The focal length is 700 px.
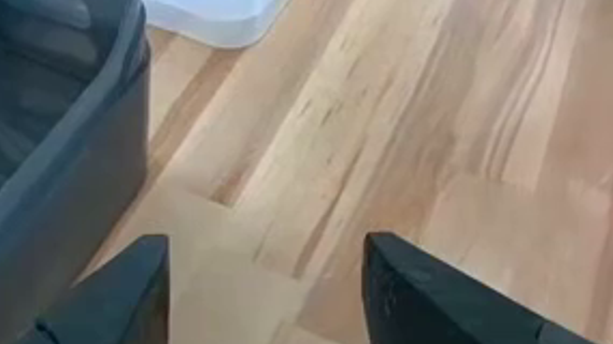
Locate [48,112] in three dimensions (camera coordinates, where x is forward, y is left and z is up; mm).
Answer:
(353, 137, 31)

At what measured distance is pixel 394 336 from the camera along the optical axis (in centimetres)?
9.4

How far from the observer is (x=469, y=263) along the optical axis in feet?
1.138

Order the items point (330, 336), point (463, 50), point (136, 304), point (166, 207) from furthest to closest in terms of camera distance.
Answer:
1. point (463, 50)
2. point (166, 207)
3. point (330, 336)
4. point (136, 304)

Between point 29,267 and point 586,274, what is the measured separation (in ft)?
0.832

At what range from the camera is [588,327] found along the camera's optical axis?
1.088 ft

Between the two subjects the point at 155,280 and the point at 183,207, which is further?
the point at 183,207

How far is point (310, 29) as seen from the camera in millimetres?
442

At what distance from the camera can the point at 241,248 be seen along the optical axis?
13.44 inches

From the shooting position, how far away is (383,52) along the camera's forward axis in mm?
433

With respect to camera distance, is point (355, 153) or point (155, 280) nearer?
point (155, 280)

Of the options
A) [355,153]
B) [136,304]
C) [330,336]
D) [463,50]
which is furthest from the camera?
[463,50]

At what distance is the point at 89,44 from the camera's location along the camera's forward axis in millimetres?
329

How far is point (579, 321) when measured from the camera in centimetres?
33.3

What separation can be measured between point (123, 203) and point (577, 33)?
30.0cm

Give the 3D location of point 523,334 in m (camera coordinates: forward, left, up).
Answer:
(0.076, -0.022, -0.017)

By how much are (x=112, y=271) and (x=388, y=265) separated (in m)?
0.036

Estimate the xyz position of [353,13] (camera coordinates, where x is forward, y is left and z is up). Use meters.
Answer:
(0.453, -0.029, 0.102)

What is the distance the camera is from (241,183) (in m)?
0.365

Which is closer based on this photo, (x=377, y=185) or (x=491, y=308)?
(x=491, y=308)

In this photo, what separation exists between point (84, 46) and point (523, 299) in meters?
0.240

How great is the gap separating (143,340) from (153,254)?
19 millimetres

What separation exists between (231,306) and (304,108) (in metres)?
0.130
